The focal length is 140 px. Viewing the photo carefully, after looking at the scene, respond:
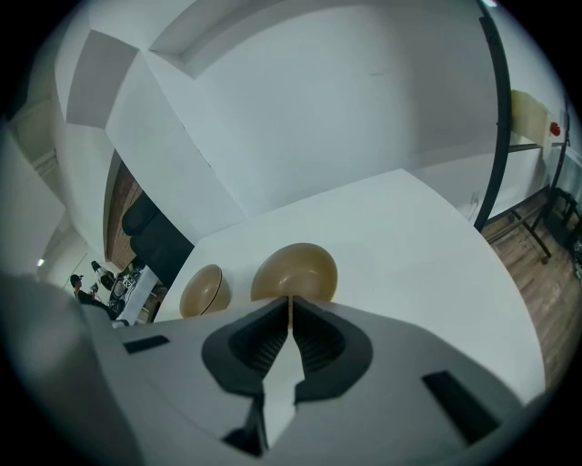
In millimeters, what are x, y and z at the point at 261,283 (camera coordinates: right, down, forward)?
(-42, 76, 189)

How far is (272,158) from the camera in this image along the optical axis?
0.481m

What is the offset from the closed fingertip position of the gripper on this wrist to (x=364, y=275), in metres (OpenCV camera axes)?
(0.109, 0.008, 0.065)

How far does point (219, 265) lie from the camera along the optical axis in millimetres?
344

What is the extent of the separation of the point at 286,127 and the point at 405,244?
47.7 centimetres

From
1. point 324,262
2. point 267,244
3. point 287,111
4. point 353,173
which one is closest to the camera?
point 324,262

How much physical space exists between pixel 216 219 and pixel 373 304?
53.1cm

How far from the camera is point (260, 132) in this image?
1.372 feet

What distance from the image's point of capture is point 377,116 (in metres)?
0.338

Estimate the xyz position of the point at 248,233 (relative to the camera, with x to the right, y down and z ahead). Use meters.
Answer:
(-0.123, 0.007, 0.395)

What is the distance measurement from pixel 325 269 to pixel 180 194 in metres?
0.551

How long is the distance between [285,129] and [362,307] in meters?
0.524

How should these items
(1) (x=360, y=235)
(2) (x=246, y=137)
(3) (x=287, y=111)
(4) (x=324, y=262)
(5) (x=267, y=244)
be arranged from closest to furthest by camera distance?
(4) (x=324, y=262) → (1) (x=360, y=235) → (5) (x=267, y=244) → (3) (x=287, y=111) → (2) (x=246, y=137)

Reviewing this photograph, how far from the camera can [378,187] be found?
289 millimetres

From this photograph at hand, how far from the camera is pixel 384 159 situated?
43.3 cm

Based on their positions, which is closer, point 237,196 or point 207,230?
point 237,196

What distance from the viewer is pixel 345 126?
1.246ft

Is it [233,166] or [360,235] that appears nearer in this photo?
[360,235]

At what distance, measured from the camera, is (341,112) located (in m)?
0.351

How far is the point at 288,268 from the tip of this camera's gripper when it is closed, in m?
0.102

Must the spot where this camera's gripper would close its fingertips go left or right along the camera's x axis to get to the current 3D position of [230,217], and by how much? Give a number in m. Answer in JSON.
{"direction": "left", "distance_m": 0.208}

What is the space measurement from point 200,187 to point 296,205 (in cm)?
32.7

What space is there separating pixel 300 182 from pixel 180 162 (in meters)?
0.438

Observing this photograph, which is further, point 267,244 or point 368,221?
point 267,244

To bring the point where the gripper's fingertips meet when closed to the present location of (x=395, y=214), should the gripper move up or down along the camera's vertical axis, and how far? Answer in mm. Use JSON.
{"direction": "up", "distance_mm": 84}

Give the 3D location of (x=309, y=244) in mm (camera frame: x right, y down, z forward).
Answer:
(27, 19, 193)

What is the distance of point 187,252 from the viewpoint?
28.02 inches
